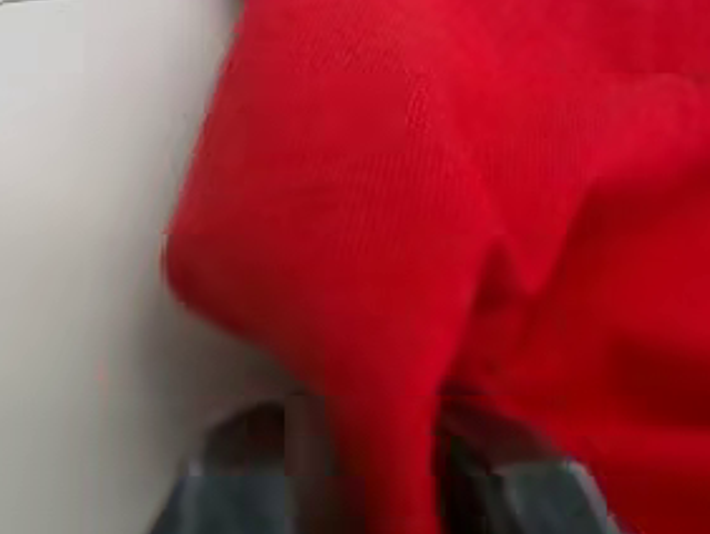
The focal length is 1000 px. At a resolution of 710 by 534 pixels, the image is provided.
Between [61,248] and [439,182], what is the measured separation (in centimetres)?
4.4

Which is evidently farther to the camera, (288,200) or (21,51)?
(21,51)

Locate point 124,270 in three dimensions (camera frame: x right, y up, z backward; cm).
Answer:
(-2.6, 0.0, -10.9)

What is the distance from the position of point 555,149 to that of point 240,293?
47 mm

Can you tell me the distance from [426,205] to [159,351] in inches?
1.23

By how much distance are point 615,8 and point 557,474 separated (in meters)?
0.106

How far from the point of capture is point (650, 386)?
10.9 cm

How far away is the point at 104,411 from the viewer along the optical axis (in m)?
0.097

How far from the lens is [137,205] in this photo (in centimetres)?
11.6

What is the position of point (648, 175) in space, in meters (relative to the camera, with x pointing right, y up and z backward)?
(0.036, 0.011, -0.129)

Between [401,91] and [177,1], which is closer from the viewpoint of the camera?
[401,91]

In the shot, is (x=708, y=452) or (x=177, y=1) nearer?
(x=708, y=452)

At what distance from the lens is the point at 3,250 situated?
11.1cm

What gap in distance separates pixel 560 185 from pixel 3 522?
0.236 feet

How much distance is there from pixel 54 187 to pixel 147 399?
1.36 inches

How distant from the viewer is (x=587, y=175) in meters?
0.122

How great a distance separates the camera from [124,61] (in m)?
0.138

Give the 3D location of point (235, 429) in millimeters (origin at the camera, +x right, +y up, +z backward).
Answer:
(-10, -13, -79)

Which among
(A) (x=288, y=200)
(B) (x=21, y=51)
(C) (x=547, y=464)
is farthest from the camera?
(B) (x=21, y=51)

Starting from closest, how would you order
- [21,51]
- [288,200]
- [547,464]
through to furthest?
[547,464]
[288,200]
[21,51]

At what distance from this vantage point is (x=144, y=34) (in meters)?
0.144

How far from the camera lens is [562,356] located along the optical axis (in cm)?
10.7

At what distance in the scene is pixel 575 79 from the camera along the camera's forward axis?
0.141 m
